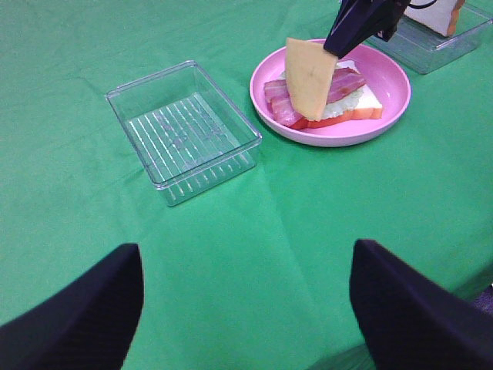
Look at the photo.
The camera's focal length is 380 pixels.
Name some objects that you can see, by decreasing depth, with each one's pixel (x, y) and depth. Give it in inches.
clear plastic basket: [413, 44]; 21.8 in
pink plate: [391, 85]; 20.7 in
bacon slice: [345, 81]; 20.2 in
clear plastic basket: [189, 138]; 20.1 in

